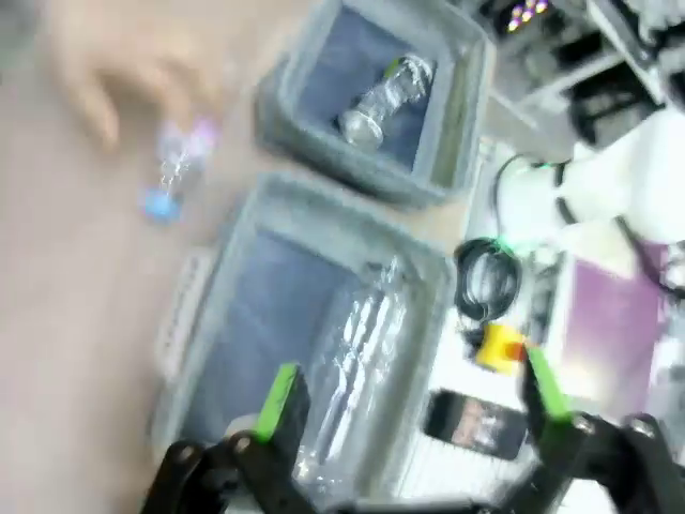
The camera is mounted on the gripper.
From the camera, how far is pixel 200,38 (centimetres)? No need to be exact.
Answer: 37cm.
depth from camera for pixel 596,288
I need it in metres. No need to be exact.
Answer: 0.73m.
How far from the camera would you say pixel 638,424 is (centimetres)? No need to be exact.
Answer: 7cm.
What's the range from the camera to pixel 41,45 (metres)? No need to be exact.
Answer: 0.29m.
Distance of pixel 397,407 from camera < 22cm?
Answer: No.
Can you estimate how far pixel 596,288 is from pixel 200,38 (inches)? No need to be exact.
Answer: 34in.
